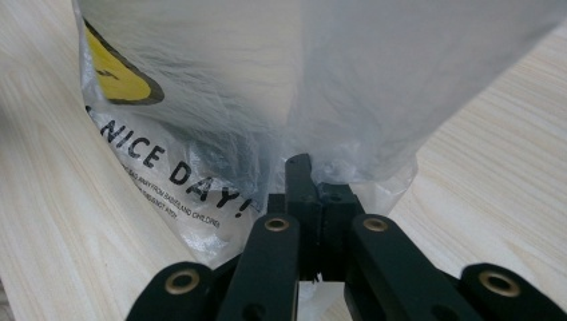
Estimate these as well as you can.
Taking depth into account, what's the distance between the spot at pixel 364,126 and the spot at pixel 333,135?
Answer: 1.7 centimetres
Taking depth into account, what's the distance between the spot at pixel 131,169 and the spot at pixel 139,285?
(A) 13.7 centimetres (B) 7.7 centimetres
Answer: B
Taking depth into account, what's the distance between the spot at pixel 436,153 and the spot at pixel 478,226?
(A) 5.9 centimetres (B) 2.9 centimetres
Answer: A
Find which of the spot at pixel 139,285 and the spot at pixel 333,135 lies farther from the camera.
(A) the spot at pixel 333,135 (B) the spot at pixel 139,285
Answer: B
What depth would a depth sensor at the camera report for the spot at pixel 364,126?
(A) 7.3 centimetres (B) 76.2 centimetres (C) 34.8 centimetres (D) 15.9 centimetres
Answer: D
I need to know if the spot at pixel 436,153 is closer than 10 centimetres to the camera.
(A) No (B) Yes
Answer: A
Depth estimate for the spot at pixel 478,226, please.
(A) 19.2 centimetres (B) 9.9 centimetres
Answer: A
